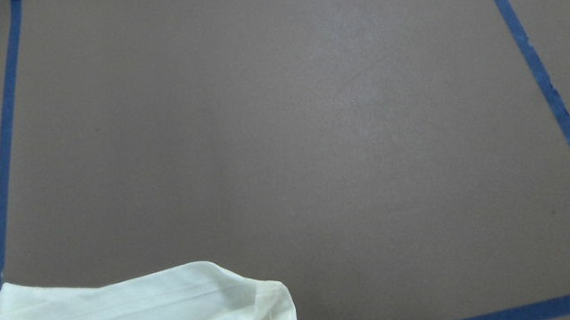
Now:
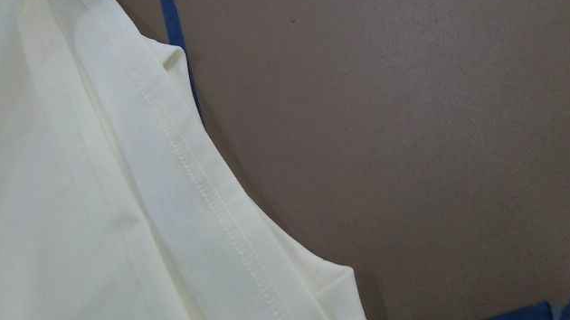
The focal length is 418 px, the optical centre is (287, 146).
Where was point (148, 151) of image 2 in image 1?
out of view
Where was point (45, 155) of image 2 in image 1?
out of view
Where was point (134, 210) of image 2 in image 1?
out of view
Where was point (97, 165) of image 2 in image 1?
out of view
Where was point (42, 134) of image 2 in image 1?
out of view
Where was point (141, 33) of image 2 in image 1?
out of view
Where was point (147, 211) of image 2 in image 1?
out of view
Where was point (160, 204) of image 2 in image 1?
out of view
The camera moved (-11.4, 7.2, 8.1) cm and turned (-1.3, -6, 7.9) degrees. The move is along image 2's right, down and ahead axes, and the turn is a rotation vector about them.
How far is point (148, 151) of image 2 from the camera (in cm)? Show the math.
In image 1: out of view, so can't triangulate
Estimated depth ≈ 24.1 cm
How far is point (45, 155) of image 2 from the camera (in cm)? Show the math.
In image 1: out of view, so can't triangulate
Estimated depth ≈ 26.0 cm
